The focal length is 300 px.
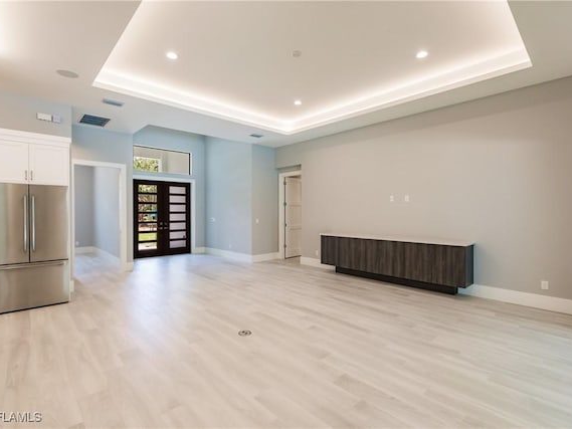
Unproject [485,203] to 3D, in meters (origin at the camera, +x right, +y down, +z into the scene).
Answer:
(3.08, -0.17, 4.52)

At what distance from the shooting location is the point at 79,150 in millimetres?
6104

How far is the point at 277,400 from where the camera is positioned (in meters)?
2.17

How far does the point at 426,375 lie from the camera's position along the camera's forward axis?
2.46 metres

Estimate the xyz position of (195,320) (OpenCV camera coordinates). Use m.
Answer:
(-1.12, 1.32, 3.73)

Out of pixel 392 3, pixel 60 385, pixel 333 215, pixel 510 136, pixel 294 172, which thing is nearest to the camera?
pixel 60 385

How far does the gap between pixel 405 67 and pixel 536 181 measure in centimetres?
240

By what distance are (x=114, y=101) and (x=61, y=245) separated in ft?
7.63

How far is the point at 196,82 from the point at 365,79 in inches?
104

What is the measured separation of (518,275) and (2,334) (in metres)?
6.59

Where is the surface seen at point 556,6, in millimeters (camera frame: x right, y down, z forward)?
(2308, -1775, 2479)

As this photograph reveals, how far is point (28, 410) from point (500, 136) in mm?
6014

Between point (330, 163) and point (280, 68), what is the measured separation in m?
2.99

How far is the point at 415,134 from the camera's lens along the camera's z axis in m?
5.35

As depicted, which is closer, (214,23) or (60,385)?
(60,385)

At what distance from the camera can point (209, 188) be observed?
9544mm

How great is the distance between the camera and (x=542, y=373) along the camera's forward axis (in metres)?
2.46

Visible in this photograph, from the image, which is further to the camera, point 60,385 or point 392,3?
point 392,3

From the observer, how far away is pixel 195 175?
376 inches

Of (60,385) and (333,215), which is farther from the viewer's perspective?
(333,215)

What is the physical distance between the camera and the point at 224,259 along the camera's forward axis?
8.32 metres

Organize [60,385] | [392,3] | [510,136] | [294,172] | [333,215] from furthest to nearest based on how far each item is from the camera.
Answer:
[294,172], [333,215], [510,136], [392,3], [60,385]

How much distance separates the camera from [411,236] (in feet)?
17.7
